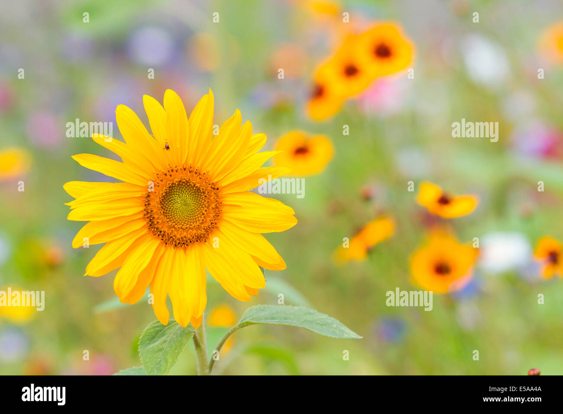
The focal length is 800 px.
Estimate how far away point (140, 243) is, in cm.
39.3
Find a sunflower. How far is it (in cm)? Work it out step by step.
Location: (180, 208)
Endpoints: (147, 96), (199, 324)
Size in the image = sqrt((199 - 147)^2 + (324 - 96)^2) = 234 px
True size ≈ 11.4 cm
Distance = focal length * true size / size in the image = 800 * 11.4 / 234 = 39.0 cm
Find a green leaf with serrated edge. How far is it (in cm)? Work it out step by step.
Location: (296, 319)
Endpoints: (246, 311), (360, 336)
Size in the image = sqrt((360 - 246)^2 + (336 - 311)^2) = 117 px
True size ≈ 5.4 cm
Distance = focal length * true size / size in the image = 800 * 5.4 / 117 = 36.9 cm
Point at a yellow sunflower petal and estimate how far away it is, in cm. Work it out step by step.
Location: (201, 128)
Endpoints: (195, 165), (210, 89)
Size in the image = sqrt((210 - 195)^2 + (165 - 89)^2) = 77 px
True size ≈ 3.8 cm
Distance = focal length * true size / size in the image = 800 * 3.8 / 77 = 39.5 cm
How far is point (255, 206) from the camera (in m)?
0.38
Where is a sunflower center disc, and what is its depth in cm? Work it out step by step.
Location: (182, 207)
Endpoints: (174, 247), (190, 166)
Size in the image = sqrt((190 - 174)^2 + (247 - 166)^2) = 83 px
True size ≈ 4.2 cm
Distance = focal length * true size / size in the image = 800 * 4.2 / 83 = 40.5 cm
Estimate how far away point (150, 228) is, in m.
0.40
